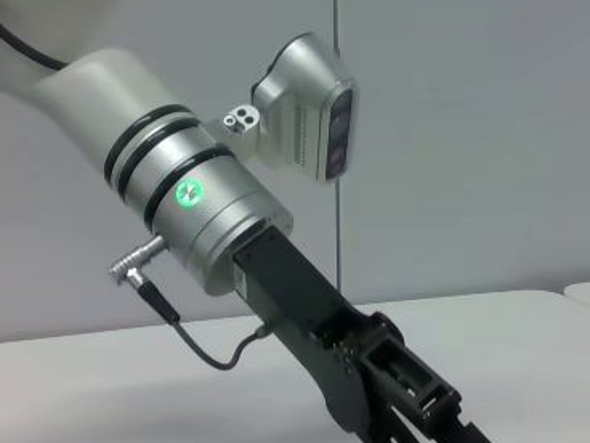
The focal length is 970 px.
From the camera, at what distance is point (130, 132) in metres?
0.498

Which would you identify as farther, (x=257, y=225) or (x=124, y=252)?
(x=124, y=252)

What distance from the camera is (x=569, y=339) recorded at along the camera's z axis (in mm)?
764

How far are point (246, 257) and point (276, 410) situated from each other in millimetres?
196

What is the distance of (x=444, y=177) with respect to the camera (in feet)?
2.864

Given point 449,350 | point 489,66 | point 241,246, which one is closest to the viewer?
point 241,246

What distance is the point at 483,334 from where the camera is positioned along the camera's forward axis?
77.8 centimetres

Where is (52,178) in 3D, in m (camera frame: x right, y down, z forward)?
(-0.192, -0.034, 0.776)

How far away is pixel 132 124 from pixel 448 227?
0.448 m

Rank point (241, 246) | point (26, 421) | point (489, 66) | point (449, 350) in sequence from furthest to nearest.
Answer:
point (489, 66) > point (449, 350) > point (26, 421) > point (241, 246)

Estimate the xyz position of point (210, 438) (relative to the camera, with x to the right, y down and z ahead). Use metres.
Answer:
(-0.051, 0.131, 0.600)

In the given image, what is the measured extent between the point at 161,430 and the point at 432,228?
0.359 meters

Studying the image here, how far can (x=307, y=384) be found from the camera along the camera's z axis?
0.682 m

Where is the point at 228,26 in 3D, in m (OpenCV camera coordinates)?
(-0.055, -0.160, 0.792)

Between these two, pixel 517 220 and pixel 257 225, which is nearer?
pixel 257 225

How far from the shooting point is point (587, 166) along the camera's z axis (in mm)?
912

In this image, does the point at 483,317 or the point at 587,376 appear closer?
the point at 587,376

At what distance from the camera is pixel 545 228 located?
0.914m

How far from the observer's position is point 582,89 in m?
0.893

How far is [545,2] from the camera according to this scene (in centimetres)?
86.3

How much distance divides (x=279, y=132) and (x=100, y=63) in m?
0.114

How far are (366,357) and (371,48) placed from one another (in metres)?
0.440

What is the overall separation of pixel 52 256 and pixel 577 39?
0.502 m
